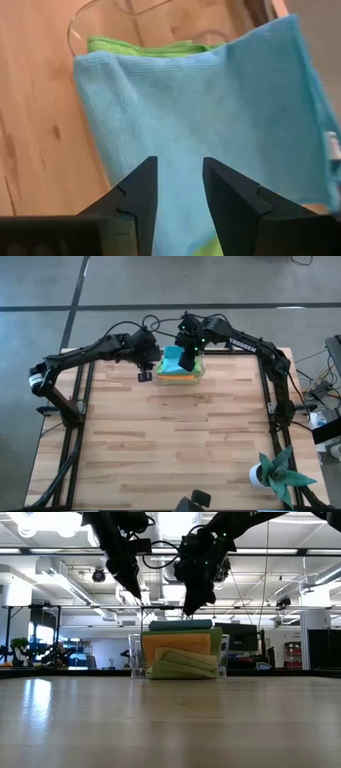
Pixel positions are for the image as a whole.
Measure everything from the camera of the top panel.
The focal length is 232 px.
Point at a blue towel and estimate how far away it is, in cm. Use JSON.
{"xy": [222, 113], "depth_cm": 20.5}
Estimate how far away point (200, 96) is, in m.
0.197
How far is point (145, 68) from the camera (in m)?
0.172
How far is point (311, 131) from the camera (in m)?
0.174
